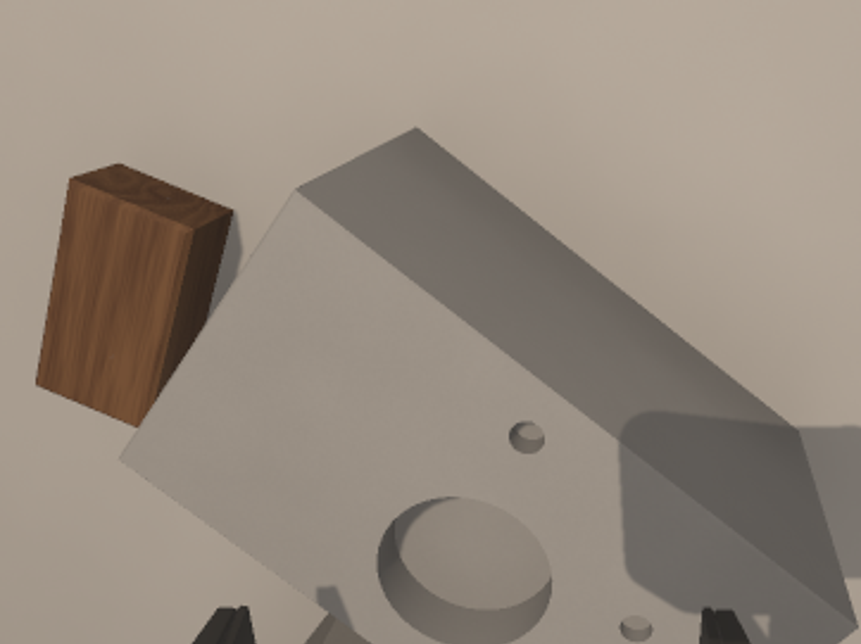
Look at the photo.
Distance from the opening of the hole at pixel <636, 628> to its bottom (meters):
0.003
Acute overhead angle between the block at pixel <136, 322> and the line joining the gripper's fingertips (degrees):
68
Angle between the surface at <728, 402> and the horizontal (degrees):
90
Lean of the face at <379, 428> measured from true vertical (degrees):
90
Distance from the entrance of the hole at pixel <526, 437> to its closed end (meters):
0.005
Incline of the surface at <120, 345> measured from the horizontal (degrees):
0
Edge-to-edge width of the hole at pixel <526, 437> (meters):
0.006
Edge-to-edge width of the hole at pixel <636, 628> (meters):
0.006
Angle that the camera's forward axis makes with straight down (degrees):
24
